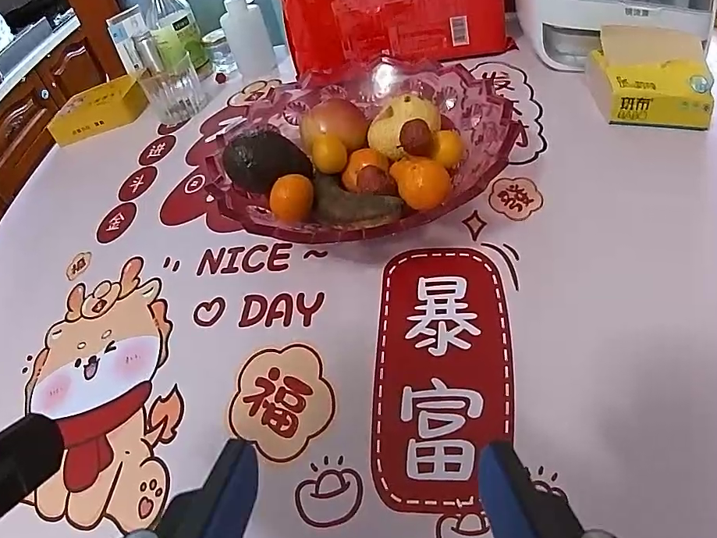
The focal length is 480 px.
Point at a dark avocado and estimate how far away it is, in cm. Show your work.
Pixel: (260, 164)
Endpoints: (225, 173), (297, 145)
Apparent size = √((297 − 225)² + (173 − 145)²) = 77 px
True size ≈ 6.5 cm
Depth = focal length × true size ÷ apparent size = 480 × 6.5 ÷ 77 = 40.5 cm
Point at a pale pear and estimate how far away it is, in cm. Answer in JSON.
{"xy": [393, 130], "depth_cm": 39.6}
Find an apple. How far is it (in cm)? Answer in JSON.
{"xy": [334, 122], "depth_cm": 41.0}
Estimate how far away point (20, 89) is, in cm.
117.7
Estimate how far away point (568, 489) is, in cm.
26.7
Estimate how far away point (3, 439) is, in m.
0.095
